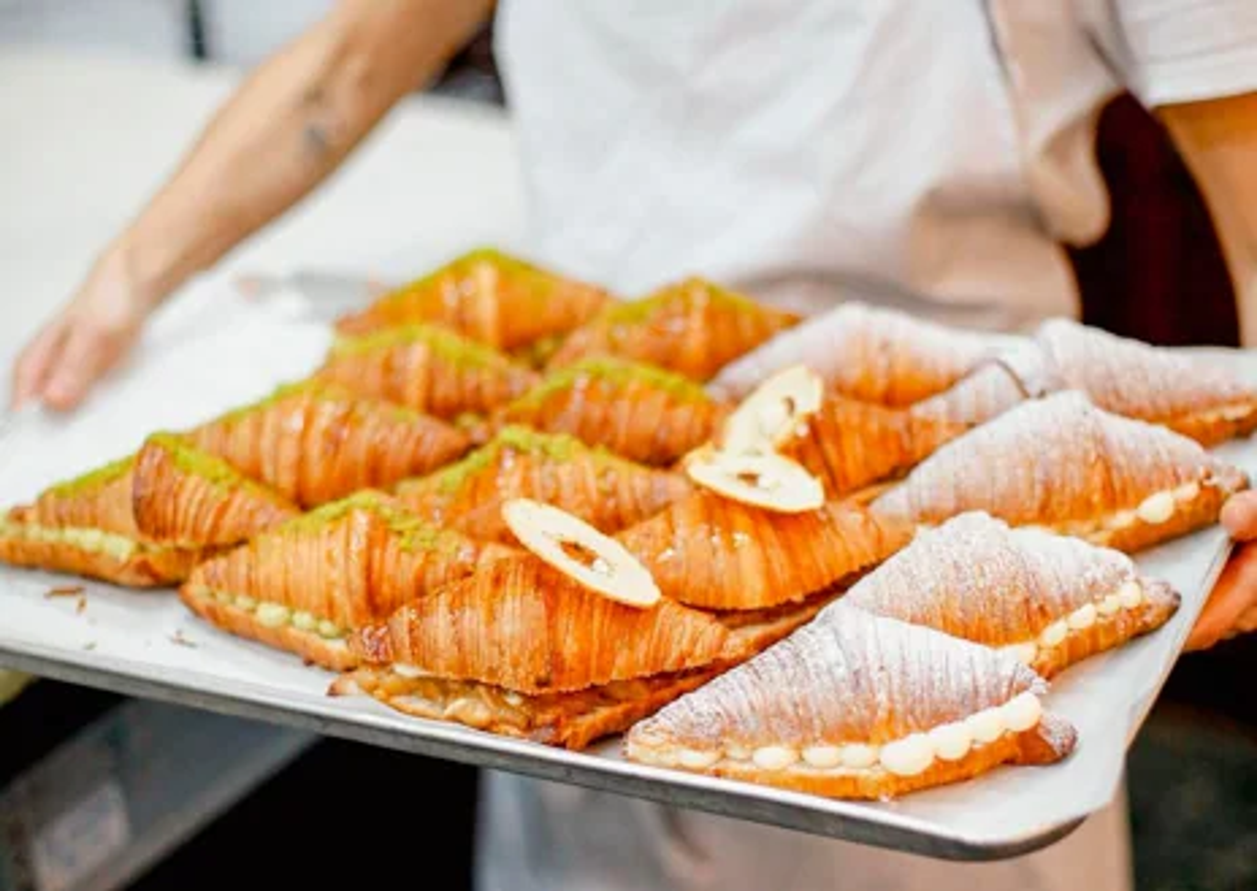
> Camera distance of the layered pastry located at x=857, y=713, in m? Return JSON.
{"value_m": 0.909}
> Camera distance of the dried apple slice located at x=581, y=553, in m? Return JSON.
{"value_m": 0.983}
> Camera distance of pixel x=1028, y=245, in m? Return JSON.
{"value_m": 1.284}
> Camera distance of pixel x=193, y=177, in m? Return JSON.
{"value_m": 1.358}
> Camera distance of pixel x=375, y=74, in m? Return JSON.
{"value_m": 1.384}
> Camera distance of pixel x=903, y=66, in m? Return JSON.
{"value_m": 1.238}
